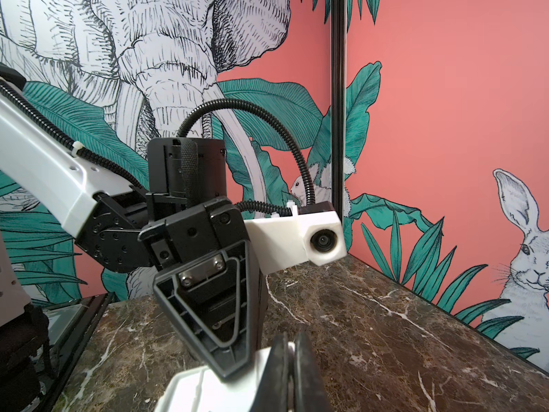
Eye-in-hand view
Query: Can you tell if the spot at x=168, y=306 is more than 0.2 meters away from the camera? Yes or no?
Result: No
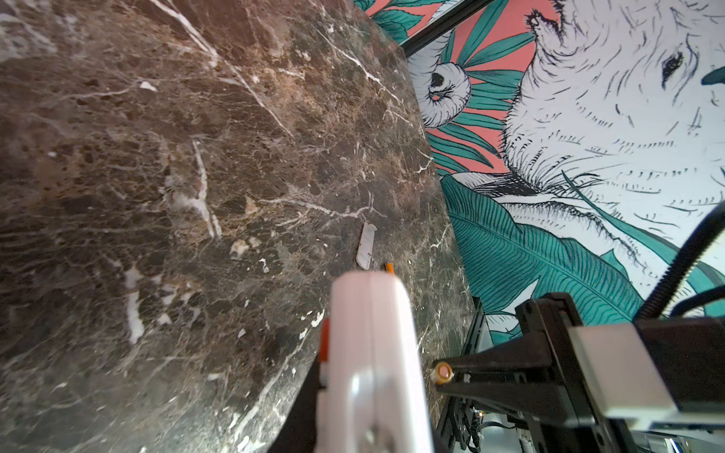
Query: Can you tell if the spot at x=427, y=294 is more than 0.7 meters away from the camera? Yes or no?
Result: No
